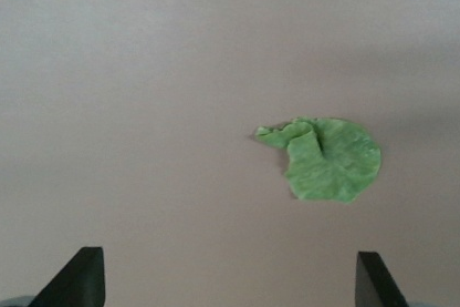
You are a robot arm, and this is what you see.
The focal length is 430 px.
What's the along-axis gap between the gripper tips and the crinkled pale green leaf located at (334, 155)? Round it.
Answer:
36 centimeters
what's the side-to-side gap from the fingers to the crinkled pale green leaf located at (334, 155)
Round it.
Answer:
right: 10 centimeters
